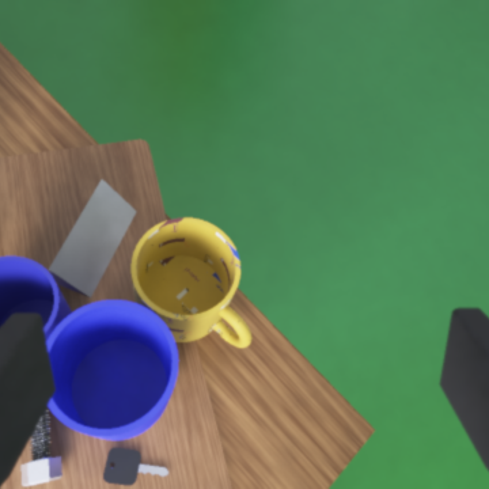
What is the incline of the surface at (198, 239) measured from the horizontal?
90°
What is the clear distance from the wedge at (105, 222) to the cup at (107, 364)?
41 millimetres
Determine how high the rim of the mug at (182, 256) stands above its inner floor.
75 millimetres
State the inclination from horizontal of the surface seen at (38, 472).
0°
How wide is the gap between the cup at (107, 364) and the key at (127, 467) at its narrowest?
6 millimetres
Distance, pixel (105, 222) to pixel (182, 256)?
77 millimetres
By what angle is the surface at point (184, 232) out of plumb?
0°
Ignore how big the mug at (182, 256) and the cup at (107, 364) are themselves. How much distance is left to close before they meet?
8 millimetres
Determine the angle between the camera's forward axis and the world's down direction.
25°
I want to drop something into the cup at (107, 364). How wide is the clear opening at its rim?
80 millimetres
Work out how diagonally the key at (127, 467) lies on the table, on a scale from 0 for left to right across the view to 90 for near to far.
8°
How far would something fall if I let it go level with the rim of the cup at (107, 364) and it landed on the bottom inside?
105 millimetres
